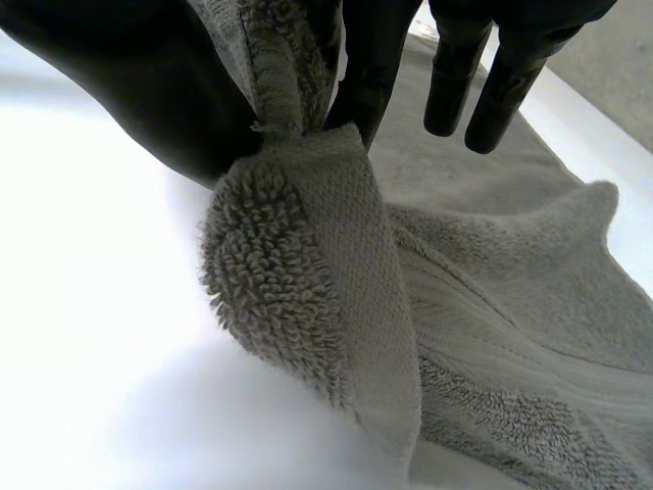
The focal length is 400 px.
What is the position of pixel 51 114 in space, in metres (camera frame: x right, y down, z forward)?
(-0.200, -0.093, 0.293)

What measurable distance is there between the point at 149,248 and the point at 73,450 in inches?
4.31

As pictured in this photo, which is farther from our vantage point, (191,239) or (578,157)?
(578,157)

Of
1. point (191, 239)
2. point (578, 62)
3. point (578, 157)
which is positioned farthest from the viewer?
point (578, 62)

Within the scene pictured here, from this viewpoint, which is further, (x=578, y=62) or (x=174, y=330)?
(x=578, y=62)

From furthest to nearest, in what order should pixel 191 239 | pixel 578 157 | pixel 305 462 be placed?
1. pixel 578 157
2. pixel 191 239
3. pixel 305 462

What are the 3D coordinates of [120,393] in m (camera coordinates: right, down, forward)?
(-0.098, 0.074, 0.193)

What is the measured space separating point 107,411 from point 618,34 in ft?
2.875

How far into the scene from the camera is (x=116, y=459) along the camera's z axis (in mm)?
177

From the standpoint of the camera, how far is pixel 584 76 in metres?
0.721

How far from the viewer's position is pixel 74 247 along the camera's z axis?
0.762ft

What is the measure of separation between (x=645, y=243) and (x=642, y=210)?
0.075 meters

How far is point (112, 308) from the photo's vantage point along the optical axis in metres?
0.216

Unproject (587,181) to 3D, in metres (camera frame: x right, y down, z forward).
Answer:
(0.309, -0.071, 0.465)

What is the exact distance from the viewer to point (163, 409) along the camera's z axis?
0.192 m

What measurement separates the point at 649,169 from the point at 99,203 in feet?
2.225

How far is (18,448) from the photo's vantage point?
0.173 metres

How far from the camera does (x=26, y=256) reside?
0.735ft

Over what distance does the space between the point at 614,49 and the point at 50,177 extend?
83.7cm

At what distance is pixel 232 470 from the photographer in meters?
0.180

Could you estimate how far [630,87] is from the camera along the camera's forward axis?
0.649m

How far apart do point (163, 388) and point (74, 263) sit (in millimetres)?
91

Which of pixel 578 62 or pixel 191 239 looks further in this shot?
pixel 578 62
